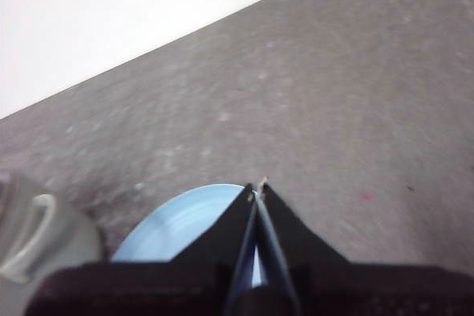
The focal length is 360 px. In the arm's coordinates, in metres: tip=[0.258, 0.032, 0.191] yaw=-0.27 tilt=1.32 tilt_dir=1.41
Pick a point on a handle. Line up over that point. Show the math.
Handle: pixel (15, 268)
Going straight down, the gripper lands: below the picture
Gap right in the picture ≈ -0.226 m
Gap up in the picture ≈ 0.059 m
Picture right, in the arm's axes = (cos(yaw), sin(yaw)) = (cos(-0.27), sin(-0.27)) = (0.964, -0.267)
Picture up, in the arm's axes = (-sin(yaw), cos(yaw)) = (0.267, 0.964)
Move = gap right × picture right + gap up × picture up = -0.226 × (0.964, -0.267) + 0.059 × (0.267, 0.964) = (-0.202, 0.117) m
Target = tip + move = (0.258, 0.032) + (-0.202, 0.117) = (0.056, 0.149) m
Length of the move = √((-0.202)² + 0.117²) = 0.233 m
Already lined up (within 0.02 m)? 0.233 ≥ 0.02, so no
